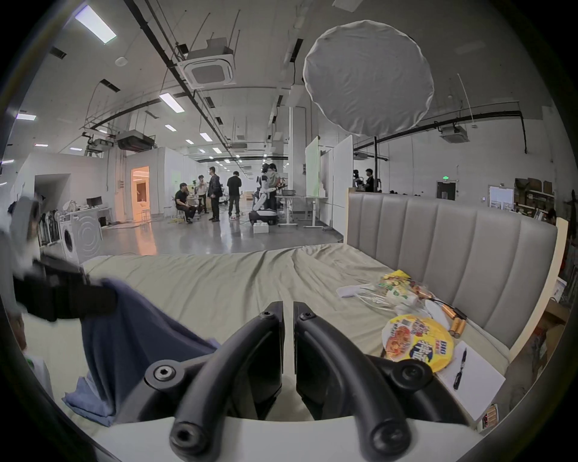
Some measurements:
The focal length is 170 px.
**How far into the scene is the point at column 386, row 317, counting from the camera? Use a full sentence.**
Looking through the camera, the point at column 386, row 317 is about 0.42 m away.

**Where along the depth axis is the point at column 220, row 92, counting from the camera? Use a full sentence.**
From the lens, the point at column 220, row 92 is about 4.68 m away.

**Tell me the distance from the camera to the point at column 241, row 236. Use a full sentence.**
The image puts the point at column 241, row 236 at a depth of 3.38 m.

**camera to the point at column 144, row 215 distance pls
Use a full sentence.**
The point at column 144, row 215 appears at a camera distance of 5.18 m.

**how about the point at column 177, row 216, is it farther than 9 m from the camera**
no

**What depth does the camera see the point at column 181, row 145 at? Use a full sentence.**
The z-distance from the camera to the point at column 181, row 145 is 6.22 m.

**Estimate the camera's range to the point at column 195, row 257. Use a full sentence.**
The camera depth at the point at column 195, row 257 is 0.88 m.

